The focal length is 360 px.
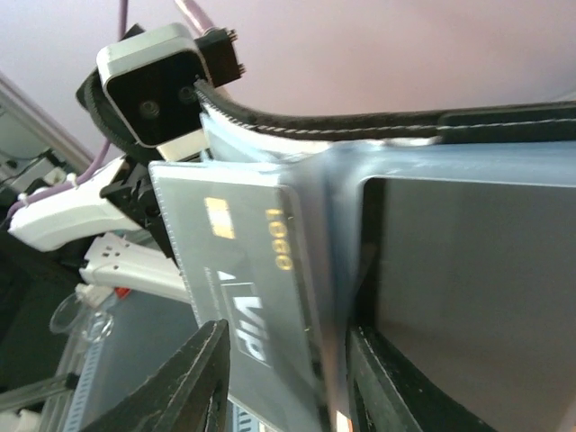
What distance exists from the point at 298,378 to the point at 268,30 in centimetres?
56.5

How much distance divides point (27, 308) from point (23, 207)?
3.074 metres

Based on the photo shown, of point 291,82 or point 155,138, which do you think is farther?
point 291,82

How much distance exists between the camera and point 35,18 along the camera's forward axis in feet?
1.723

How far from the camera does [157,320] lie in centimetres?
72.7

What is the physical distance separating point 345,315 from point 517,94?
74.9 centimetres

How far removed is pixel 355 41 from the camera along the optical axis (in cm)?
57.7

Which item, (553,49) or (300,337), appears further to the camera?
(553,49)

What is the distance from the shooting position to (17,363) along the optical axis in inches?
93.84

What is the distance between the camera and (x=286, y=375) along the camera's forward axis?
108 millimetres

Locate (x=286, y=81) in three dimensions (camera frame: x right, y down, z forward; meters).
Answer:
(0.002, -0.230, 0.615)

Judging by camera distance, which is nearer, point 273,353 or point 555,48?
point 273,353

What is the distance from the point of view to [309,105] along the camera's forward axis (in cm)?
65.1

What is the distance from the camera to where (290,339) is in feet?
0.319

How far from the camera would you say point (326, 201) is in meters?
0.081

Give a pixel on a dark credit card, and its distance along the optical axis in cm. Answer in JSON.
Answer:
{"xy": [243, 270], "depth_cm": 9.3}

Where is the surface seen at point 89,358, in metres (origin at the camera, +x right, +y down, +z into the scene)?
(-0.418, 0.309, 0.747)

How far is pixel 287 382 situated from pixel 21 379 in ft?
9.591
